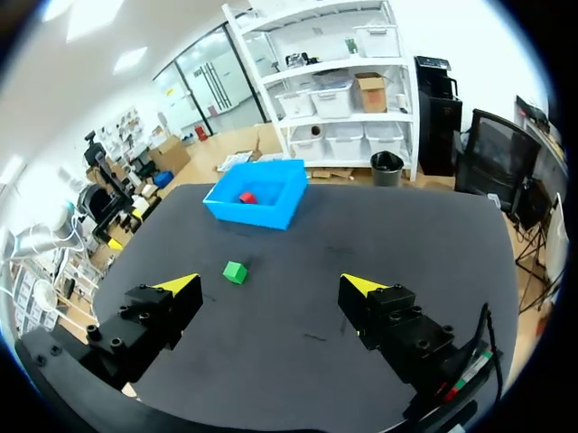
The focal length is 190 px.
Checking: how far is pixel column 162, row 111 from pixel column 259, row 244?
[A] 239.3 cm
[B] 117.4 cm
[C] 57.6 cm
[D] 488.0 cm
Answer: D
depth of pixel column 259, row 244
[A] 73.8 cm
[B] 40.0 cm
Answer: B
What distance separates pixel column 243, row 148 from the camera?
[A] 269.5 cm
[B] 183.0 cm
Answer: A
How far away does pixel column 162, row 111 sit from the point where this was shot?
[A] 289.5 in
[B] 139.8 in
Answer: B
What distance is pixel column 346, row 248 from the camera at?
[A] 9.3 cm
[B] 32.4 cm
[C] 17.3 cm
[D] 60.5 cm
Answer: B
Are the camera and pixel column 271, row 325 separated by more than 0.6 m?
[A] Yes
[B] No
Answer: B
